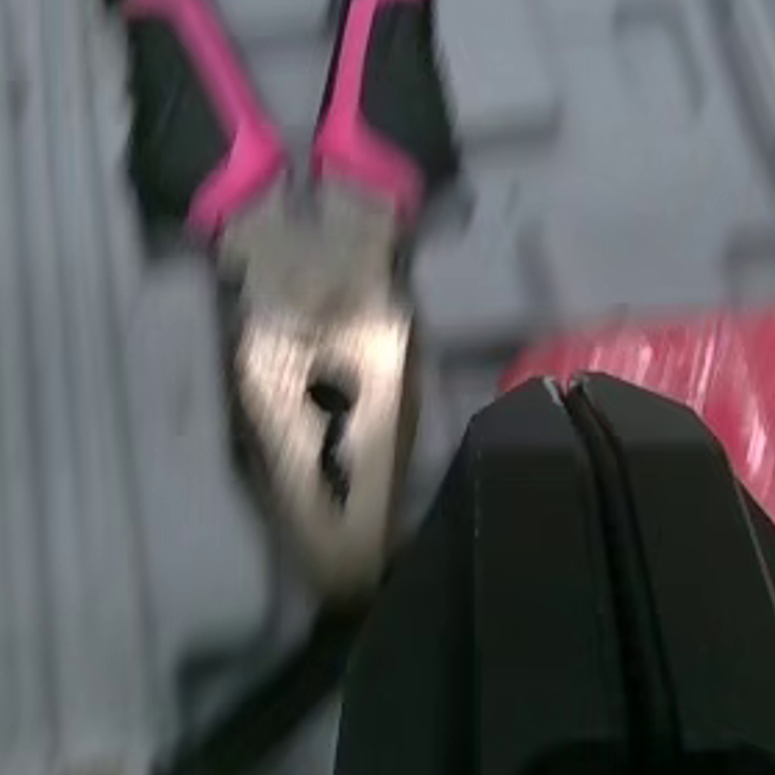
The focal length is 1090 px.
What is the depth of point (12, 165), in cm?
15.5
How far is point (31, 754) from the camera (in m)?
0.127
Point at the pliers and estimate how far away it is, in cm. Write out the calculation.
Pixel: (320, 318)
Opposite edges: (132, 183), (454, 139)
Span in the image = √((454 - 132)² + (183 - 139)²) = 325 px
True span ≈ 4.9 cm
Depth = focal length · true span / span in the image = 1090 · 4.9 / 325 = 16.4 cm
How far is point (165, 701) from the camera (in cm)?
13.4
